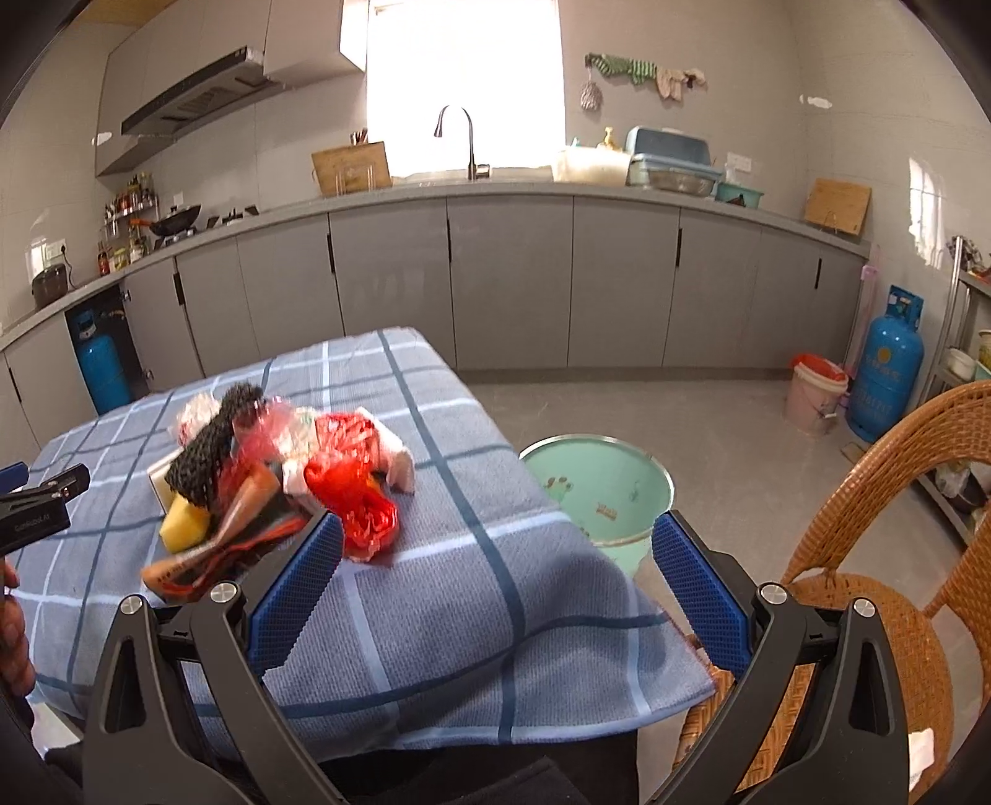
width of the grey cabinets at pixel (508, 279) in scene: 42 cm
straight-line distance the red lid at pixel (822, 366) to the mint-green round bin at pixel (600, 489): 129 cm
farthest of the mint-green round bin at pixel (600, 489) and the red lid at pixel (822, 366): The red lid
